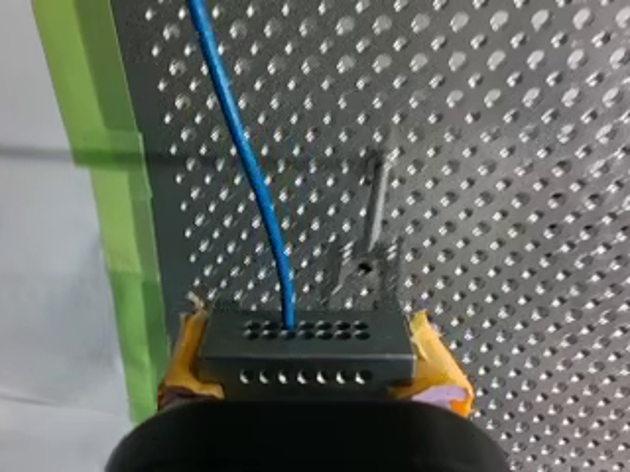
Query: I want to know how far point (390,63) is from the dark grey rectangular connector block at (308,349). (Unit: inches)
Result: 9.9 inches.
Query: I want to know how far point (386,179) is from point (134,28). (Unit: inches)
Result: 6.8 inches.
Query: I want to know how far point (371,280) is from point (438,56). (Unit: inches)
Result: 5.8 inches.
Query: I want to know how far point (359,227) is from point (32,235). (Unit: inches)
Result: 9.5 inches.
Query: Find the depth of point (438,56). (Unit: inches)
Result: 12.8 inches.
